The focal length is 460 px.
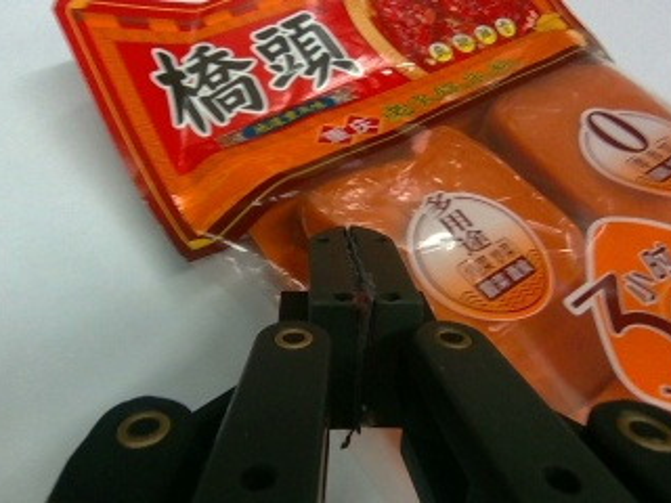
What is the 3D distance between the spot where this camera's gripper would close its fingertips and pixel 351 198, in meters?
0.022

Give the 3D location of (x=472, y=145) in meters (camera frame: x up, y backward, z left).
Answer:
(0.030, -0.133, -0.039)

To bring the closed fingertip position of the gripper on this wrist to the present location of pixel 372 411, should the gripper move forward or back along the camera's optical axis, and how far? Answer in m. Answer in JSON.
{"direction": "back", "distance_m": 0.035}

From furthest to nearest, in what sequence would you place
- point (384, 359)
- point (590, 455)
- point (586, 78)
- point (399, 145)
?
point (586, 78), point (399, 145), point (384, 359), point (590, 455)

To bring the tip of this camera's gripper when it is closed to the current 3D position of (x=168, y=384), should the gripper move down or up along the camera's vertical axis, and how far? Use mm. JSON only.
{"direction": "down", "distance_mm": 23}

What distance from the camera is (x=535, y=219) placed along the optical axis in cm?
11.8

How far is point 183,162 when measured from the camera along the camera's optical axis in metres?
0.123

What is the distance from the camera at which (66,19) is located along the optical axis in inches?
4.77

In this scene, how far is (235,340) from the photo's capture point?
11.1 centimetres

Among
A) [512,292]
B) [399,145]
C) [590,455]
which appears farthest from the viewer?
[399,145]

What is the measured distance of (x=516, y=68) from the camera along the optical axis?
0.523 ft

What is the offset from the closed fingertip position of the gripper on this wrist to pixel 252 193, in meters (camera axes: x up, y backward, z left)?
(0.023, -0.004, 0.023)

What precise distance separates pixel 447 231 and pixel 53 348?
9.7 cm

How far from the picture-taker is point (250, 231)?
0.116m

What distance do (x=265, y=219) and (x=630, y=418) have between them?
84 mm

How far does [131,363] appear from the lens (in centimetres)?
10.3

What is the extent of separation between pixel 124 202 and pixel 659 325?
0.447 feet

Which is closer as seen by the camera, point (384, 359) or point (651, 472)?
point (651, 472)

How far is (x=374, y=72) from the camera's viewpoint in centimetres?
15.3

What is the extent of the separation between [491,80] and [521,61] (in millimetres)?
17

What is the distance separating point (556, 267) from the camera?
0.110m

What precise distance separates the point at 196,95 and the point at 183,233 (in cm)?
4.7

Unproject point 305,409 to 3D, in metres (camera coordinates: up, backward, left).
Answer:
(-0.019, -0.055, 0.004)

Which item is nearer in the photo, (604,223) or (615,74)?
(604,223)

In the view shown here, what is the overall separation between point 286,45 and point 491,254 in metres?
0.098

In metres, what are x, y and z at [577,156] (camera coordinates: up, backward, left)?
(0.027, -0.134, -0.069)
